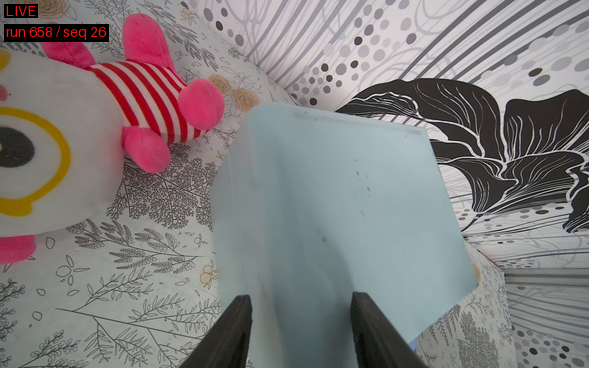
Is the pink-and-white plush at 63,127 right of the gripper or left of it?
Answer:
left
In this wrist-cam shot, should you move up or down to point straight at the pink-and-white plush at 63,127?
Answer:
up
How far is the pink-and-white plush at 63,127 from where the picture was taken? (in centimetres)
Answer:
about 13.3 centimeters
